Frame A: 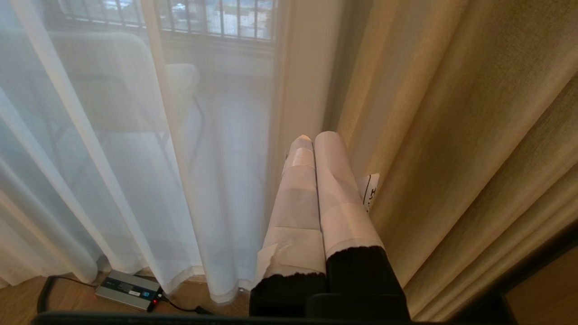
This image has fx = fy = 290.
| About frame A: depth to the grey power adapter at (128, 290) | 40.7 in |
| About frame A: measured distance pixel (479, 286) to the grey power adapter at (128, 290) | 42.9 in |
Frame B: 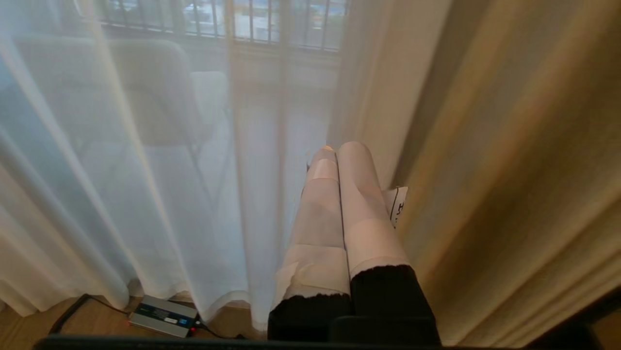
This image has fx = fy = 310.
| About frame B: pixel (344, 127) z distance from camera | 20.1 in |
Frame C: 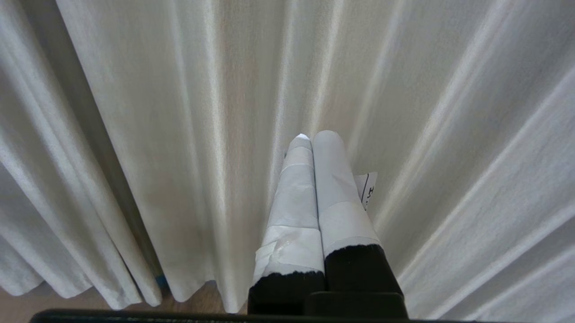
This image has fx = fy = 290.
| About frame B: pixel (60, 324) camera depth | 39.3 in |
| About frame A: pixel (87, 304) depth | 39.7 in |
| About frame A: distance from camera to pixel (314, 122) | 19.8 in |
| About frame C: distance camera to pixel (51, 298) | 36.9 in |
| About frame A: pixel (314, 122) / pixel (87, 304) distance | 42.1 in |
